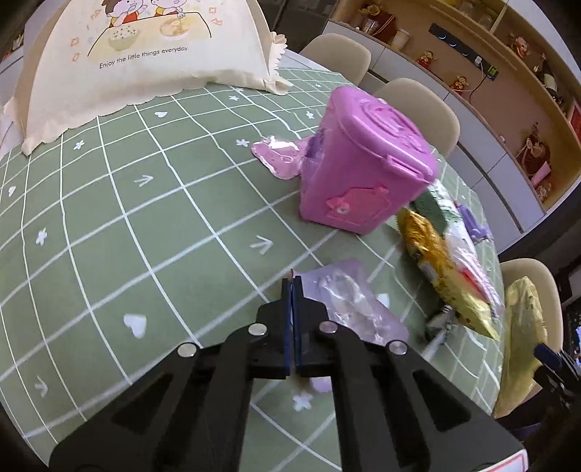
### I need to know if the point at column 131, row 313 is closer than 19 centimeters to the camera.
yes

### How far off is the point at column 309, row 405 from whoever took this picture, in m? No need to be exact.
0.10 meters

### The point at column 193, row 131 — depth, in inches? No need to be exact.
8 inches

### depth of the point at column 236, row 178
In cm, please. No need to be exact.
18 centimeters

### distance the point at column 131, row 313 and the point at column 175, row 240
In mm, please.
56 millimeters

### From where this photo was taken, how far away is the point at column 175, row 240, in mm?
132 millimeters

